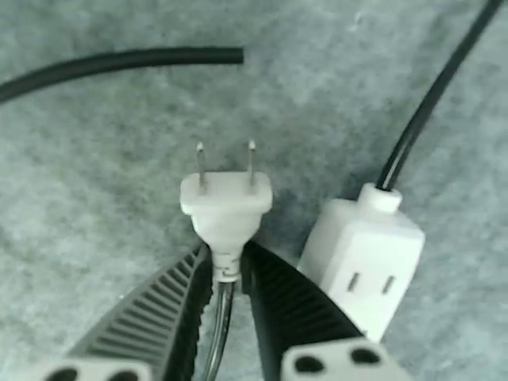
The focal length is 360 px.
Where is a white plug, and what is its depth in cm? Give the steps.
Pixel: (363, 246)
Endpoints: (313, 230), (411, 279)
Size in pixels = sqrt((411 - 313)^2 + (279 - 230)^2) = 110 px
Physical size: about 3.7 cm
Distance = focal length * physical size / size in pixels = 360 * 3.7 / 110 = 12.1 cm
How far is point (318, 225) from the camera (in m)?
0.13
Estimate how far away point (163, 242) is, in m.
0.14
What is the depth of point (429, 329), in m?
0.16
